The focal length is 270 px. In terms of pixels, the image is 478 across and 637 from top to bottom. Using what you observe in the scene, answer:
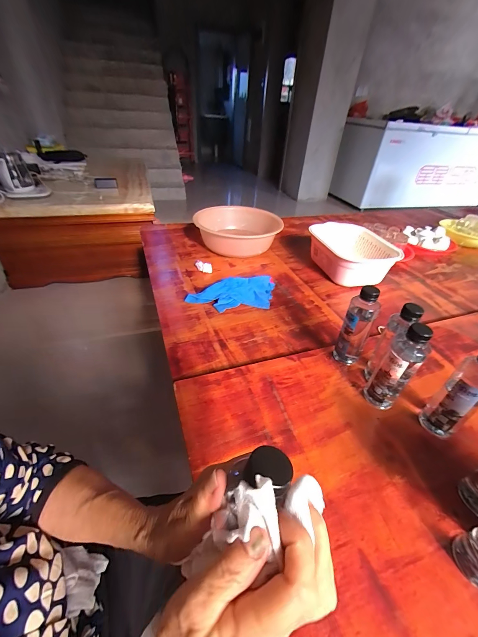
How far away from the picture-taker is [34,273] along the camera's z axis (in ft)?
5.359

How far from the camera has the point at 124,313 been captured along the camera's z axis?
186.5 cm

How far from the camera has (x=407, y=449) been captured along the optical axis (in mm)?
446

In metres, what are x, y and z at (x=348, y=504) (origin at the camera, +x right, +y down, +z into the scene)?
(0.152, 0.258, 0.378)

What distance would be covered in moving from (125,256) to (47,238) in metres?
0.408

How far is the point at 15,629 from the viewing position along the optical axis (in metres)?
0.211

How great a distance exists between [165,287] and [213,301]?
0.173 m

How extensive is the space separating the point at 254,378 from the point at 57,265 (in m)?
1.648

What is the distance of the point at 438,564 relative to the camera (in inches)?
13.15

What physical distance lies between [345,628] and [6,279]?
2052 millimetres

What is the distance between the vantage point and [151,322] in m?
1.923

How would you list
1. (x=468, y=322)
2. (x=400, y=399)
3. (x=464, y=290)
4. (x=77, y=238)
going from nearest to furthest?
(x=400, y=399)
(x=468, y=322)
(x=464, y=290)
(x=77, y=238)

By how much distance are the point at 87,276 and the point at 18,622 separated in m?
1.805

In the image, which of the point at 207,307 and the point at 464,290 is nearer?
the point at 207,307

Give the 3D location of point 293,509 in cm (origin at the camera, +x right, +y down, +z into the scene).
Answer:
(3.7, 13.0, 18.5)

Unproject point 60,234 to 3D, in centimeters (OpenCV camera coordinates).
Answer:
(-100.7, -47.5, 154.1)

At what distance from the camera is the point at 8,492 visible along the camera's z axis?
26.2cm

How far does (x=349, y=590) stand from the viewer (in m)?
0.312

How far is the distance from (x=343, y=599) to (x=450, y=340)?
1.974 feet

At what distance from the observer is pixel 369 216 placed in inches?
60.42

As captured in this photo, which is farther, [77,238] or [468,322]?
[77,238]

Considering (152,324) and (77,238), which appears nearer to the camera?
(77,238)

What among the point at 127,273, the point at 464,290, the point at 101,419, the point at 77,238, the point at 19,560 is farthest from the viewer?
the point at 127,273
